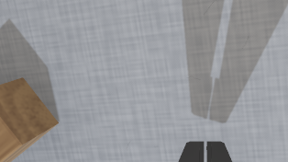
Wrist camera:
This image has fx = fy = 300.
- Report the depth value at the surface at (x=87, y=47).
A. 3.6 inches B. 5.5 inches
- B
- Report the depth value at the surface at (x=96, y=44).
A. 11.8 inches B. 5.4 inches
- B
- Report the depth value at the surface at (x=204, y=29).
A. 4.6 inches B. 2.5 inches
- A
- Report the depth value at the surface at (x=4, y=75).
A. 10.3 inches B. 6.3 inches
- B
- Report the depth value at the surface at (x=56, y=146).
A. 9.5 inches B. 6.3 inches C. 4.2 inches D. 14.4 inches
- B
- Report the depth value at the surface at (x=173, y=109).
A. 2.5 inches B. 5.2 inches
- B
